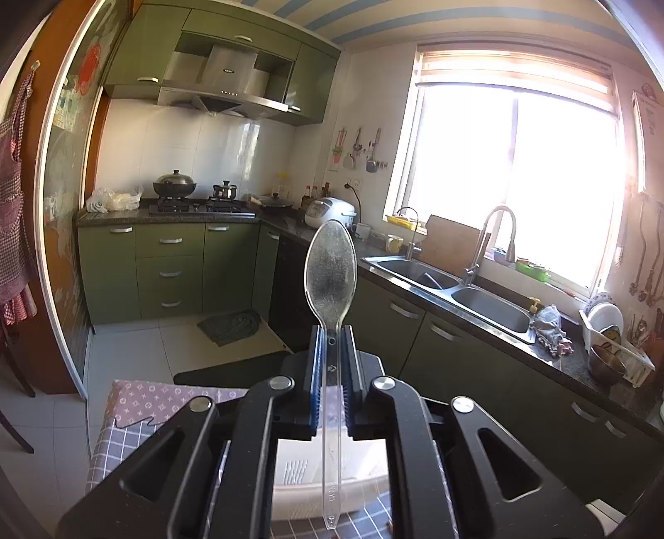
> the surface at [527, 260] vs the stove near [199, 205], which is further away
the stove near [199, 205]
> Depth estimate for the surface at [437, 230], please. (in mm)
1311 millimeters
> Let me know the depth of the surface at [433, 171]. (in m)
1.409 meters
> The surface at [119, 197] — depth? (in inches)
45.8 inches
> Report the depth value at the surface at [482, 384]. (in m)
0.660 meters
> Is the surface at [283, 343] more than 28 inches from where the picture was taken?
yes
